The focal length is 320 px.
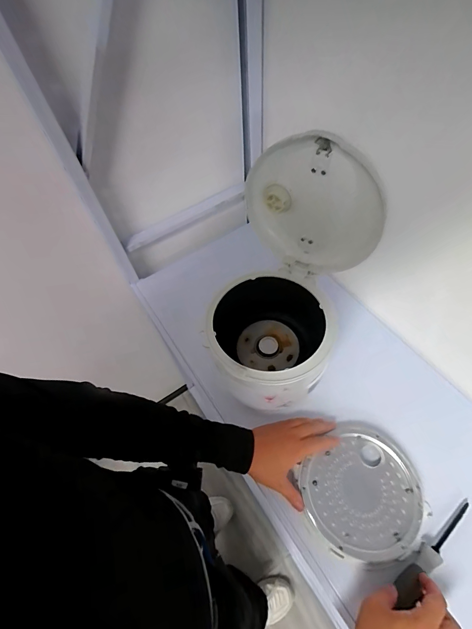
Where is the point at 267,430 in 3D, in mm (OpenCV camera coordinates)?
(55, 199, 546)

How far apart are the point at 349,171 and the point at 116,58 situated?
15.77 inches

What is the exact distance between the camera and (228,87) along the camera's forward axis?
747 mm

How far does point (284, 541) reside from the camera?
4.149ft

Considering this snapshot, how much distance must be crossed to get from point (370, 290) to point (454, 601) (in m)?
0.543

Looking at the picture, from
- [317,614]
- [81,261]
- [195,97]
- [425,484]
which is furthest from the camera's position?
[317,614]

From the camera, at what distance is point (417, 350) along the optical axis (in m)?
0.670

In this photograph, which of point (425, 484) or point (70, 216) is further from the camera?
point (70, 216)

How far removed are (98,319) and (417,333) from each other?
2.607ft

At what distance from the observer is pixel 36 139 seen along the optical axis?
1.777 feet

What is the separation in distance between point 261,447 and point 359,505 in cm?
18.3

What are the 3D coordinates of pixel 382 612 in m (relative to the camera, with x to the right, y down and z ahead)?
(0.178, 0.364, 0.388)

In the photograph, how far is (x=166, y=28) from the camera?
48.0 centimetres

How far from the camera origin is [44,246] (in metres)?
0.770

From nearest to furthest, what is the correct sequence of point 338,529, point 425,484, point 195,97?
point 338,529, point 425,484, point 195,97

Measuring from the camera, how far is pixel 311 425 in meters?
0.559

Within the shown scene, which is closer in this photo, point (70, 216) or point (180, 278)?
point (70, 216)

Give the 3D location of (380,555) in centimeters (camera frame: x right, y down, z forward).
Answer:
(21.4, 35.7, 47.2)

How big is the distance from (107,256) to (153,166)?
10.65 inches

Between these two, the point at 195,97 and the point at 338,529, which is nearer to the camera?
the point at 338,529

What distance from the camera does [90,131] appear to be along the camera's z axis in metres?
0.684

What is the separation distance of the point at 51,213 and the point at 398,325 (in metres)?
0.795

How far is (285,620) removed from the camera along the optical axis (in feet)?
4.161
